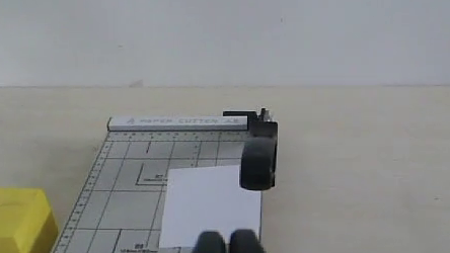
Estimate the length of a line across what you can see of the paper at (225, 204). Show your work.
Actual size ≈ 9.3 cm
Edge pixels: (164, 209), (261, 202)
Apparent size = √((261 − 164)² + (209 − 202)²) = 97 px
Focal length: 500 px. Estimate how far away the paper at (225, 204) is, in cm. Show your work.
Distance = focal length × actual size / apparent size = 500 × 9.3 / 97 = 47.9 cm
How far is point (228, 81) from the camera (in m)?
0.719
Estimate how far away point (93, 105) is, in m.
0.707
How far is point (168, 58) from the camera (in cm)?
70.4
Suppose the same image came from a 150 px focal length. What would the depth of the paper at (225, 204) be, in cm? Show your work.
Distance = focal length × actual size / apparent size = 150 × 9.3 / 97 = 14.4 cm
